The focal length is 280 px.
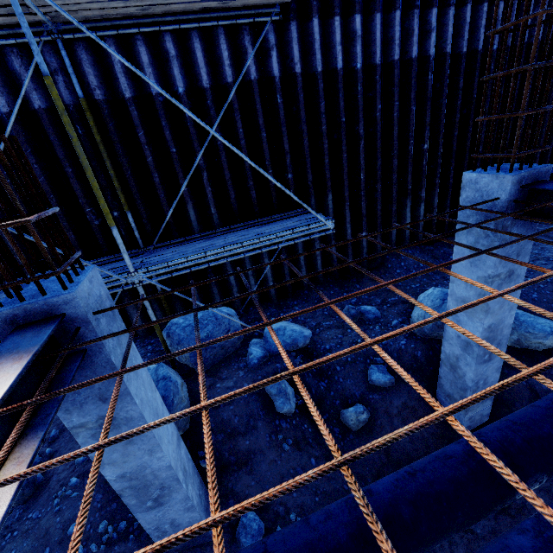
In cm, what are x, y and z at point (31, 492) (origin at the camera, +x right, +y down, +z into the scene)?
(-381, 335, 430)

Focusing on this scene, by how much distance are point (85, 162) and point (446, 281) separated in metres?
8.42

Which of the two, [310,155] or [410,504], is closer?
[410,504]

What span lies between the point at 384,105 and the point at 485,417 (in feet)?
23.6

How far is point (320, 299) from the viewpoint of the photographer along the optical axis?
778 cm

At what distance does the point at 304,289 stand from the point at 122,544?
6174 millimetres

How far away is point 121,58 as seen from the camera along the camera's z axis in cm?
374

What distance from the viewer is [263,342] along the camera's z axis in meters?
6.07

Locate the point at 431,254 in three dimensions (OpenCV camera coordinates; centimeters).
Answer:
(482, -68, 859)

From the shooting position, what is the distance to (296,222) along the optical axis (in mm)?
6156

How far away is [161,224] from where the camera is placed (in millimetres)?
6379

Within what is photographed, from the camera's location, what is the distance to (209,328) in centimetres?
566

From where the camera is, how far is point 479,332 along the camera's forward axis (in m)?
3.99

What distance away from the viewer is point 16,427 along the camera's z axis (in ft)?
4.53

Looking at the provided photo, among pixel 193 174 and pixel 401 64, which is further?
pixel 401 64

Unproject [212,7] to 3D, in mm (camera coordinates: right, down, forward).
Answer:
(-1141, -4772, 4902)

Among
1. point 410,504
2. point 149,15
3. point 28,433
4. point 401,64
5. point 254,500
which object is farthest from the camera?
point 401,64

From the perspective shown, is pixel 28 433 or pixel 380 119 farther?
pixel 380 119

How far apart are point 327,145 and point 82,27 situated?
4.90 metres

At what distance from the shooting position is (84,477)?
429 cm

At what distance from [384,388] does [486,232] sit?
3.51 metres

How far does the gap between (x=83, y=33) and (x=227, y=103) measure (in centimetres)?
252

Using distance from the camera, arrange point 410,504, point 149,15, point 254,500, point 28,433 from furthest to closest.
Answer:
1. point 149,15
2. point 410,504
3. point 28,433
4. point 254,500
